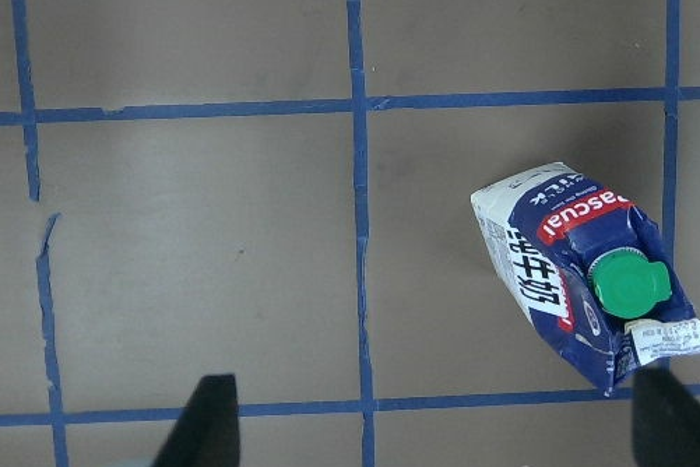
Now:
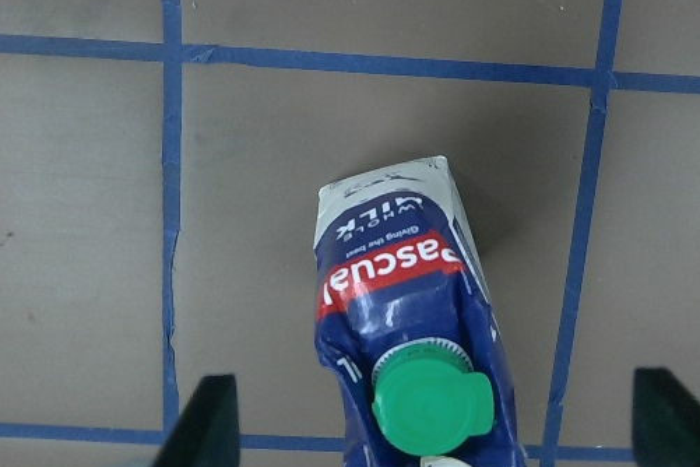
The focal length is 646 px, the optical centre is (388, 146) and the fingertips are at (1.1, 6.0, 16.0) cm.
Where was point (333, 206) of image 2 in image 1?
[504, 195]
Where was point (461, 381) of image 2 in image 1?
[648, 267]
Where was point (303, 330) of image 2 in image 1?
[465, 304]
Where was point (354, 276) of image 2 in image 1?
[564, 218]
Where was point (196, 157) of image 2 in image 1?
[378, 180]
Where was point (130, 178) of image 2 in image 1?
[330, 201]
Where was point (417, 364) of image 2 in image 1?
[618, 261]
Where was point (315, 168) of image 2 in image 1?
[465, 180]
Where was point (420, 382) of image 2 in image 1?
[623, 271]
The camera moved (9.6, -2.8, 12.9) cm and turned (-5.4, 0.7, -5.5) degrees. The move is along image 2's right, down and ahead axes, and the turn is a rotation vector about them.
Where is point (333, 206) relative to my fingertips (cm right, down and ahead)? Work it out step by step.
In image 1: (504, 195)
Lens distortion: small
Without the rotation = (504, 195) rotated by (5.4, -0.7, 5.5) degrees = (493, 145)
Parallax in x = 493 - 333 = 160 px
Pixels from centre = 493 - 388 = 105 px
Depth = (focal length × move right - pixels from centre × move ahead) / parallax = (646 × 9.6 - 105 × 12.9) / 160 = (6201.6 - 1354.5) / 160 = 4847.1 / 160 = 30.3 cm
Right of the camera = (x - centre x) × depth / focal length = (333 - 388) × 30.3 / 646 = -2.6 cm
Down from the camera = (y - centre y) × depth / focal length = (206 - 146) × 30.3 / 646 = 2.8 cm
Offset = (right, down, depth) - fingertips = (-2.6, 2.8, 30.3) - (1.1, 6.0, 16.0) = (-3.7, -3.2, 14.3) cm
Would closing now pinch that exact spot? no
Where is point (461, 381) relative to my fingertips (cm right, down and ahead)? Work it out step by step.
In image 1: (648, 267)
Lens distortion: small
Without the rotation = (648, 267) rotated by (5.4, -0.7, 5.5) degrees = (626, 228)
Parallax in x = 626 - 461 = 165 px
Pixels from centre = 626 - 388 = 238 px
Depth = (focal length × move right - pixels from centre × move ahead) / parallax = (646 × 9.6 - 238 × 12.9) / 165 = (6201.6 - 3070.2) / 165 = 3131.4 / 165 = 19.0 cm
Right of the camera = (x - centre x) × depth / focal length = (461 - 388) × 19.0 / 646 = 2.1 cm
Down from the camera = (y - centre y) × depth / focal length = (381 - 146) × 19.0 / 646 = 6.9 cm
Offset = (right, down, depth) - fingertips = (2.1, 6.9, 19.0) - (1.1, 6.0, 16.0) = (1.0, 0.9, 3.0) cm
Would closing now pinch that exact spot? no
